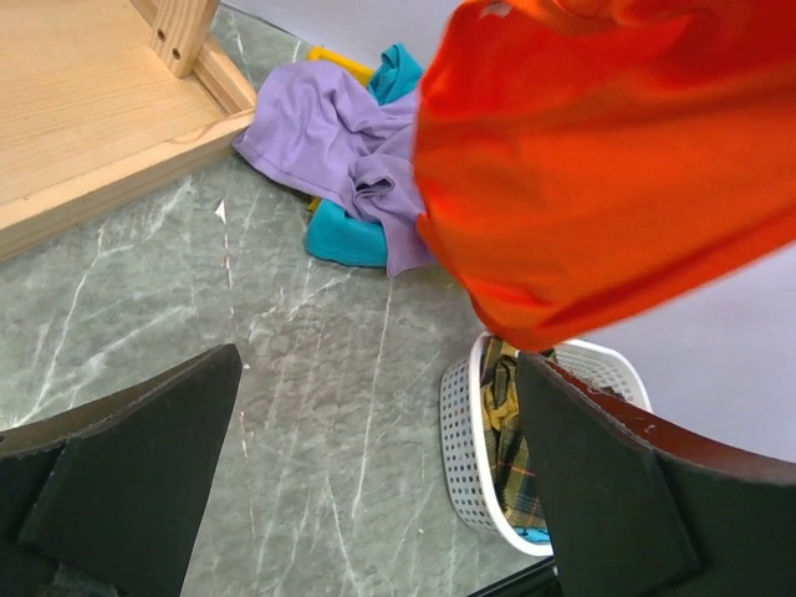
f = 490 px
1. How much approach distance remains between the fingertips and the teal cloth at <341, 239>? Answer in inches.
11.5
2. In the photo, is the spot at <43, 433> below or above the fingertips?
below
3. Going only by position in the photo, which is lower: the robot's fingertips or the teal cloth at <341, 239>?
the robot's fingertips
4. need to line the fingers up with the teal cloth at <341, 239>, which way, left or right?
left
